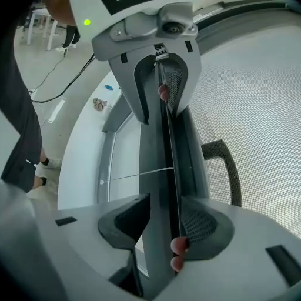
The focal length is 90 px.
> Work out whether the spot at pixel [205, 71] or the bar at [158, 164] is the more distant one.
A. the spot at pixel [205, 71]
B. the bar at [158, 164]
A
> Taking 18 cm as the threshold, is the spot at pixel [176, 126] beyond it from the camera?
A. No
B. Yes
A
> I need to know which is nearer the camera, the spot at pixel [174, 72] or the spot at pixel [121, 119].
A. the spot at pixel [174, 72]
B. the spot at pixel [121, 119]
A
